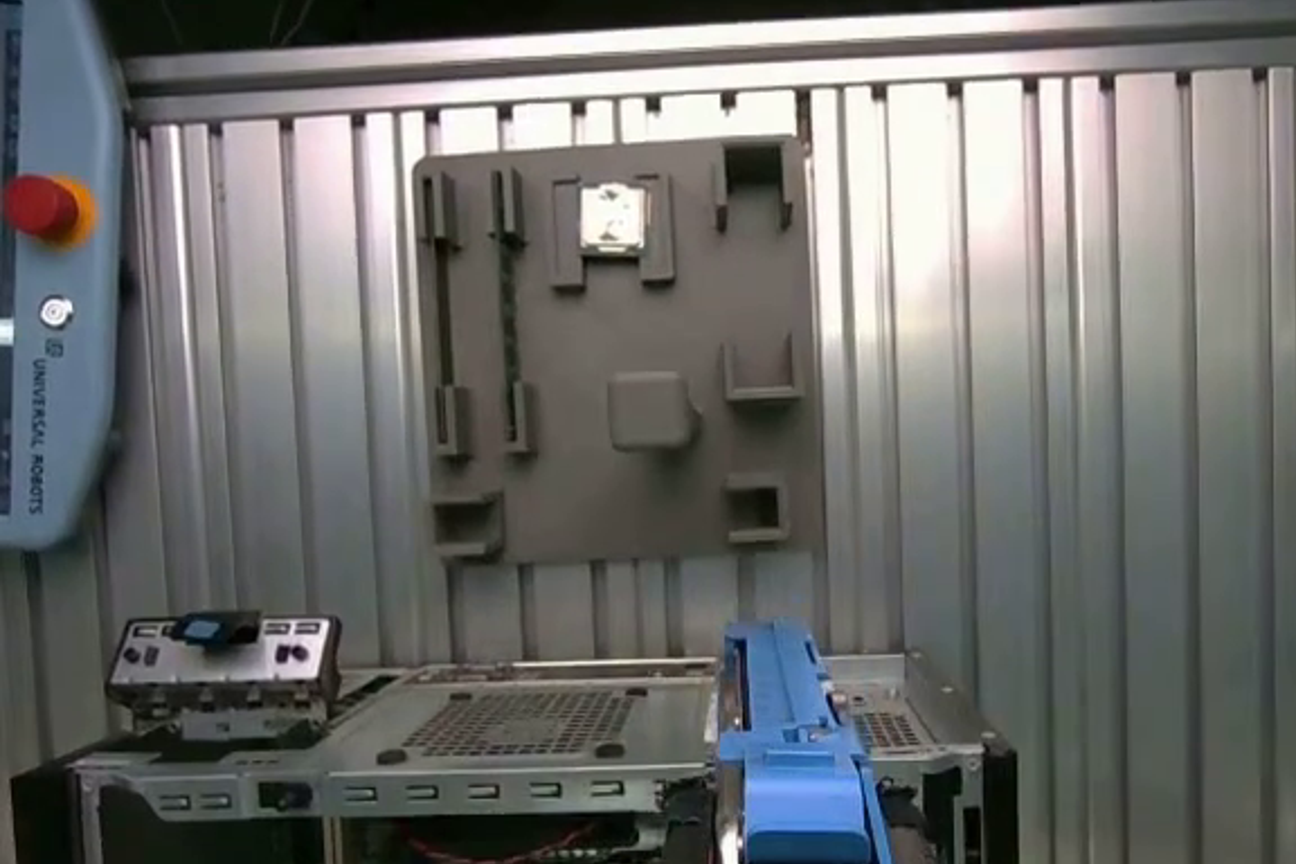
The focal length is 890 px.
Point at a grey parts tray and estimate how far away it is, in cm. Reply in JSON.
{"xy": [617, 311], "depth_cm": 46.6}
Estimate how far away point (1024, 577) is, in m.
0.47
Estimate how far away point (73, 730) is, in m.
0.49
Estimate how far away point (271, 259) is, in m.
0.48
